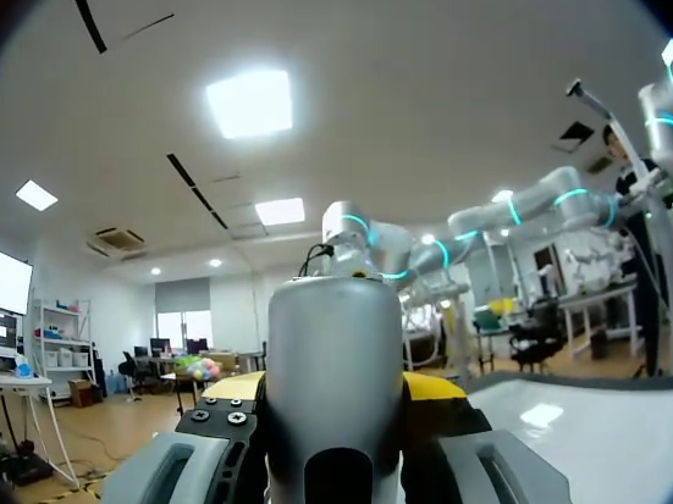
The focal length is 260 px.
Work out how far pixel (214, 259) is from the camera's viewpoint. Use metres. Roughly 4.300 metres.
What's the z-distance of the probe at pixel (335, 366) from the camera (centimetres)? It's about 7.9 centimetres away.
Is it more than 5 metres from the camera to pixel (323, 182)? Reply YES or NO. NO
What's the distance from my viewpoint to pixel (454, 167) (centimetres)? I'd say 285.8 centimetres.
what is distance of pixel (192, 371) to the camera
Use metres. Approximately 1.597 metres.
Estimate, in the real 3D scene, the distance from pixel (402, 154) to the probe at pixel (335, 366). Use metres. Around 2.812 metres.
